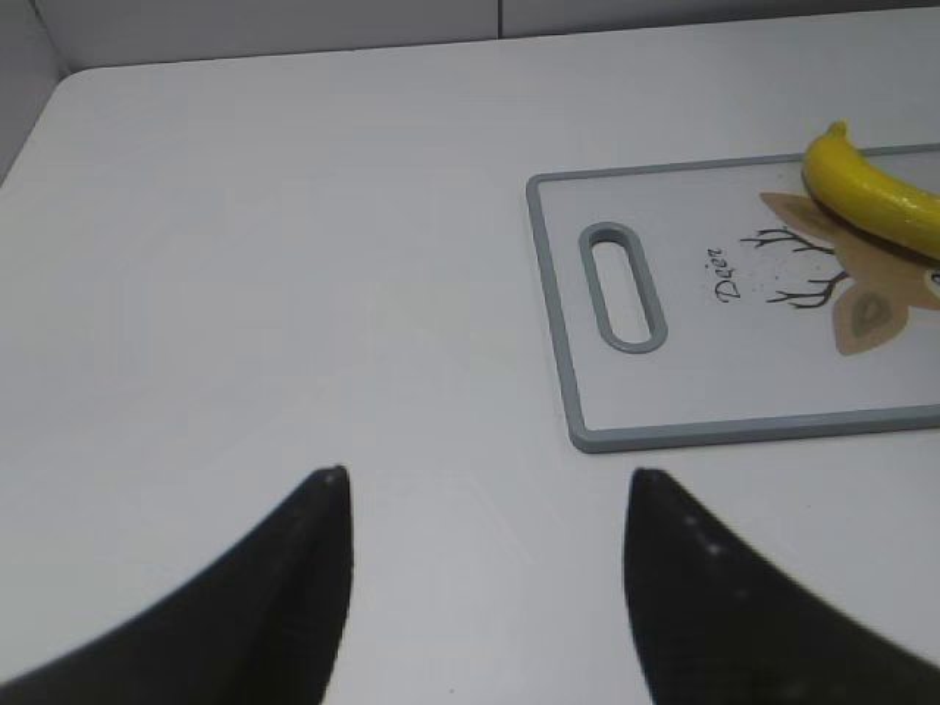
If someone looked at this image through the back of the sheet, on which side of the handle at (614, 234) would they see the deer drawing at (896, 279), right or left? left
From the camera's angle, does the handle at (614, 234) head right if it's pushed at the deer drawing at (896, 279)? yes
